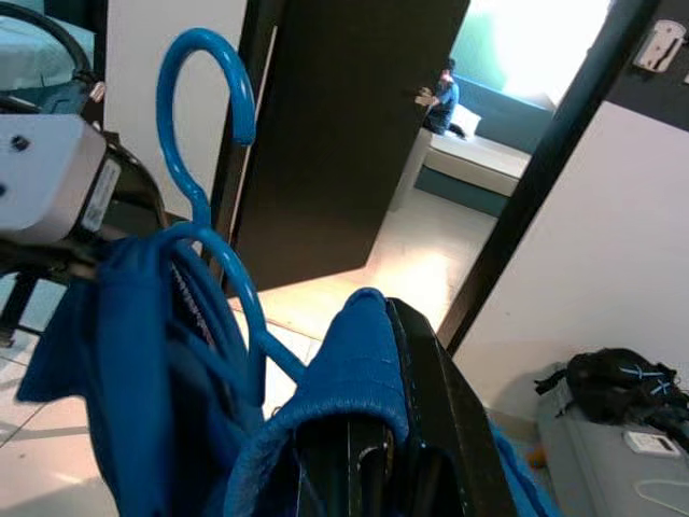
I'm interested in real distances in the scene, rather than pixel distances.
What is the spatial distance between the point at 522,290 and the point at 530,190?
0.24 m

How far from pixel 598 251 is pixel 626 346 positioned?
0.27 meters

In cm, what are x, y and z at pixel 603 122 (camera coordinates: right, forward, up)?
(54.1, 89.7, 27.0)

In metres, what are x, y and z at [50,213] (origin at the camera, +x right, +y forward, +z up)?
(-0.099, 0.148, 0.013)

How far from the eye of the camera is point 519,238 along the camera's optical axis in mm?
1021

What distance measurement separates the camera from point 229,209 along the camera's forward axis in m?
1.12

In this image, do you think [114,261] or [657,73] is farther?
[657,73]

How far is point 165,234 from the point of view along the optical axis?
0.17 meters

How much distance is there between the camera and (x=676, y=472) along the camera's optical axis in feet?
2.85

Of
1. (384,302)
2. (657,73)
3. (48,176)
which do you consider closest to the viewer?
(384,302)

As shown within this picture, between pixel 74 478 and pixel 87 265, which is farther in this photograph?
pixel 74 478

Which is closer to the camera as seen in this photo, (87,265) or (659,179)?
(87,265)

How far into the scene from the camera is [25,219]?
0.14 metres

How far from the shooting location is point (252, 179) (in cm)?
116.7

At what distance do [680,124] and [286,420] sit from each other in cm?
110.1

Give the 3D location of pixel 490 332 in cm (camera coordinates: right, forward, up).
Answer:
(38.3, 112.5, -20.6)

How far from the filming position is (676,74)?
84.3 cm

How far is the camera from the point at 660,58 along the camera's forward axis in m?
0.84

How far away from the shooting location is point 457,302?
1225 mm

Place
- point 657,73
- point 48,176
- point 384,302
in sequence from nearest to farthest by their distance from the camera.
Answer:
point 384,302, point 48,176, point 657,73

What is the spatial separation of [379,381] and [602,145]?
40.71 inches

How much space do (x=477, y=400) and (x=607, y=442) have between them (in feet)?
3.45

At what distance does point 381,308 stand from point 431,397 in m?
0.03
